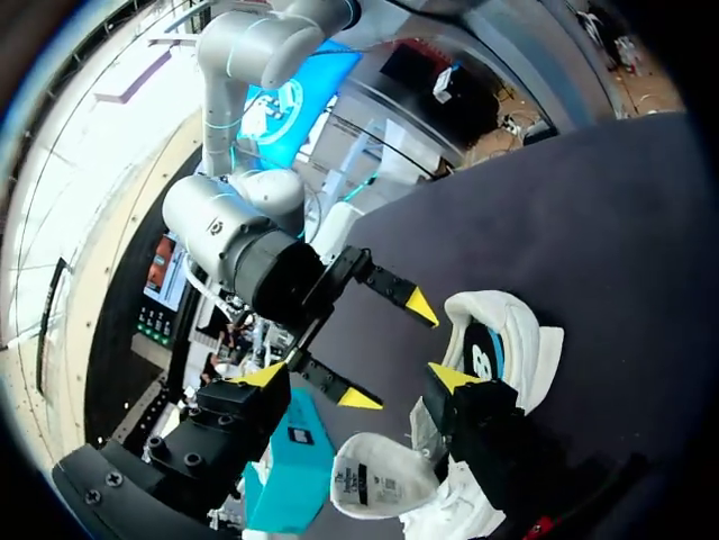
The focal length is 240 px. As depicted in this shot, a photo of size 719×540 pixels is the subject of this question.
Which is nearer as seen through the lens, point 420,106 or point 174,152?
point 420,106

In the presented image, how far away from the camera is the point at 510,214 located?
0.923 feet

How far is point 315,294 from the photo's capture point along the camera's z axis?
217 millimetres

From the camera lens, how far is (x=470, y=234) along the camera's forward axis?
1.141 feet

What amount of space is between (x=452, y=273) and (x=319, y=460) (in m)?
0.42

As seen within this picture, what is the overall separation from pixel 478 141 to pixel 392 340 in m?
2.07

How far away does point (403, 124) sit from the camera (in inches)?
62.20

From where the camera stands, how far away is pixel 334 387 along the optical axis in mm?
191

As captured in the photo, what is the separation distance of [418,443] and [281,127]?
1.67 metres

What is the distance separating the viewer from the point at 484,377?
0.16 m

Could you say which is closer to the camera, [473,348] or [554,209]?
[473,348]

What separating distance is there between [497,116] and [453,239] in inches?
80.79

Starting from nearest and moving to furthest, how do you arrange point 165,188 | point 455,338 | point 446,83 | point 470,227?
point 455,338 → point 470,227 → point 446,83 → point 165,188

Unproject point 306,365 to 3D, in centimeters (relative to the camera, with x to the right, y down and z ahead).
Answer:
(-4.7, 8.2, 20.4)

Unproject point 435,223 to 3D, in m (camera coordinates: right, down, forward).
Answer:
(0.156, -0.105, 0.452)

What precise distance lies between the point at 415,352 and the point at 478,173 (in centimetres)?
34.2

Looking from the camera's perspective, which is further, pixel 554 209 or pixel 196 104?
pixel 196 104

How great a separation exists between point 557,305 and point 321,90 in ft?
5.38

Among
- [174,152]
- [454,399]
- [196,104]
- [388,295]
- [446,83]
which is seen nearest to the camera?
[454,399]

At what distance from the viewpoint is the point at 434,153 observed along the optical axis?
175.6 centimetres

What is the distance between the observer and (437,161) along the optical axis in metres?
1.79

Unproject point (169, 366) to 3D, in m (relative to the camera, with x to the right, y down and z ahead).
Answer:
(-5.494, 2.641, 4.936)

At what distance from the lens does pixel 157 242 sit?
14.516 feet
